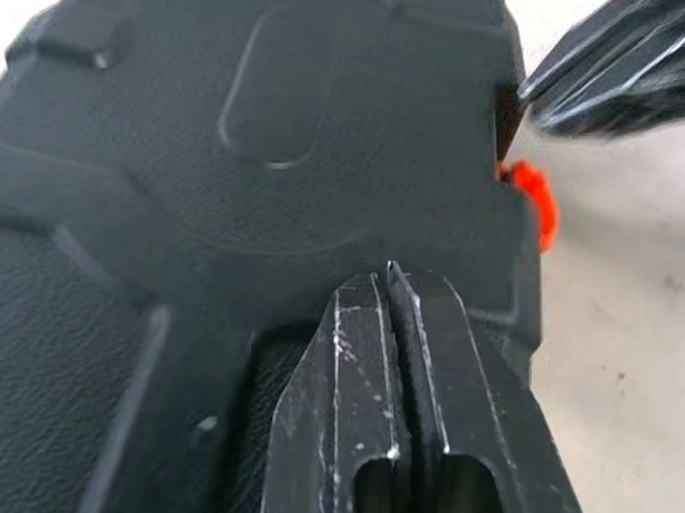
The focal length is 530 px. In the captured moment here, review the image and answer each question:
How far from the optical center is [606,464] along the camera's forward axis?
0.483 feet

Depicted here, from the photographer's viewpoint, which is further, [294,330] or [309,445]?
[294,330]

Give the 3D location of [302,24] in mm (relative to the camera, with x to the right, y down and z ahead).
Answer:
(-10, -61, 138)

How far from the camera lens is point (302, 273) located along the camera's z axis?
0.313 ft

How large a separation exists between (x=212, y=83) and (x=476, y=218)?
0.218ft

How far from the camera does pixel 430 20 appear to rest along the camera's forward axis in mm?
153

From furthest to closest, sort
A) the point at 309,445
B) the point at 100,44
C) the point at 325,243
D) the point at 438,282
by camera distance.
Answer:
the point at 100,44, the point at 325,243, the point at 438,282, the point at 309,445

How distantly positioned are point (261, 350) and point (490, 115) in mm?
87

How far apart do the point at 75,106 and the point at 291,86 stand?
0.047m

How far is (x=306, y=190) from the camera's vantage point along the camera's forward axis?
0.108m

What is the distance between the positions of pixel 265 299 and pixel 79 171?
0.044 m

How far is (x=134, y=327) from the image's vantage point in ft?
0.267

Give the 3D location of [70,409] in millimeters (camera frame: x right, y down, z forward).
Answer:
(-38, 22, 73)

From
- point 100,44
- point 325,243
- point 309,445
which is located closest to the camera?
point 309,445

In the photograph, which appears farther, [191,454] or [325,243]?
[325,243]

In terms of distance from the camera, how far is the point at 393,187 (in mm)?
114

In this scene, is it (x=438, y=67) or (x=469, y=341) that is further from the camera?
(x=438, y=67)

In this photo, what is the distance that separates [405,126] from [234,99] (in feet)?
0.131

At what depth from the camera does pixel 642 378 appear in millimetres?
164

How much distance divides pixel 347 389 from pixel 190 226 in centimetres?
4.9

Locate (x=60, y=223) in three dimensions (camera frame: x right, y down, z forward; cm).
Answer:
(-4.8, -0.6, 8.9)

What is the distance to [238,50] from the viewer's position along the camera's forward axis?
0.127m

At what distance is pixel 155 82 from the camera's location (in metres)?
0.118
